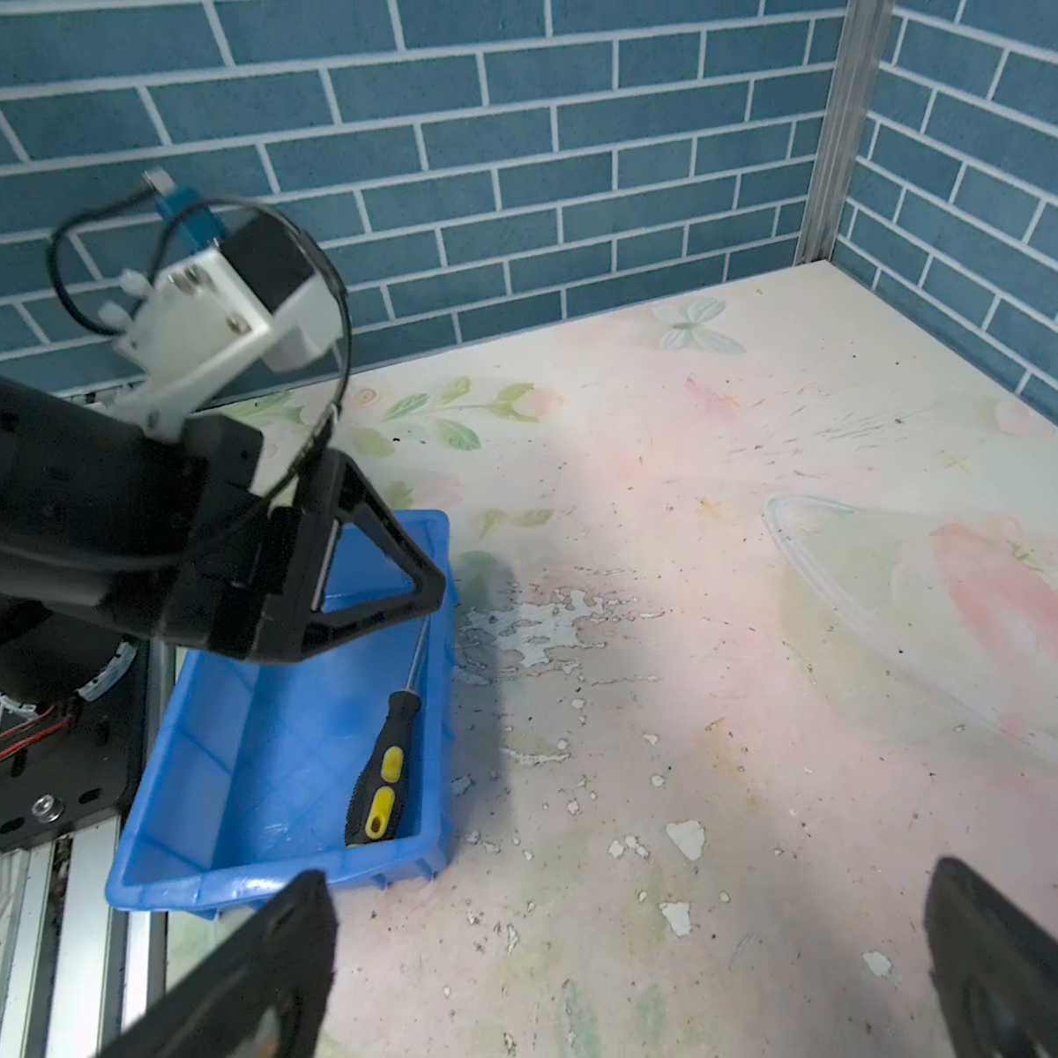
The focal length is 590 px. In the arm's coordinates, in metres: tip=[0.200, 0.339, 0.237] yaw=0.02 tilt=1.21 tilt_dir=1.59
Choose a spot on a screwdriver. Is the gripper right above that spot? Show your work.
Screwdriver: at (379, 791)
Going straight down, the gripper lands at: (604, 1041)
Offset right in the picture ≈ -0.114 m
Offset up in the picture ≈ 0.091 m
Picture right, in the arm's axes = (cos(yaw), sin(yaw)) = (cos(0.02), sin(0.02)) = (1.000, 0.020)
Picture up, in the arm's axes = (-sin(yaw), cos(yaw)) = (-0.020, 1.000)
Move = offset right × picture right + offset up × picture up = -0.114 × (1.000, 0.020) + 0.091 × (-0.020, 1.000) = (-0.116, 0.089) m
Target = tip + move = (0.200, 0.339) + (-0.116, 0.089) = (0.084, 0.428) m
Length of the move = √((-0.116)² + 0.089²) = 0.146 m
Lined up (within 0.02 m)? 0.146 ≥ 0.02, so no
